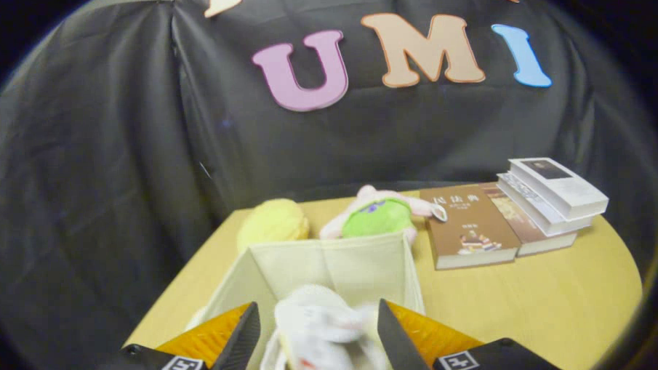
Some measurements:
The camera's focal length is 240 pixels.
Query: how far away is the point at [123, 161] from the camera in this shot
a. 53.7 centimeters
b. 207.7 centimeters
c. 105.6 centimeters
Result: a.
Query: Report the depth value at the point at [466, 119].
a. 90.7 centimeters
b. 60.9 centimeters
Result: b.
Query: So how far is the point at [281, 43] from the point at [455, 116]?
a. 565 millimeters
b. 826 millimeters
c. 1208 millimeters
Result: a.
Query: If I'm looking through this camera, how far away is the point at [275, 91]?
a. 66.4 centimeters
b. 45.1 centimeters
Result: a.
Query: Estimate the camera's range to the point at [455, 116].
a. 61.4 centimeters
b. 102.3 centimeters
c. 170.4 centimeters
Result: a.
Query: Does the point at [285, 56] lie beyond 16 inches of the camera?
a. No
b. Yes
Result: b.
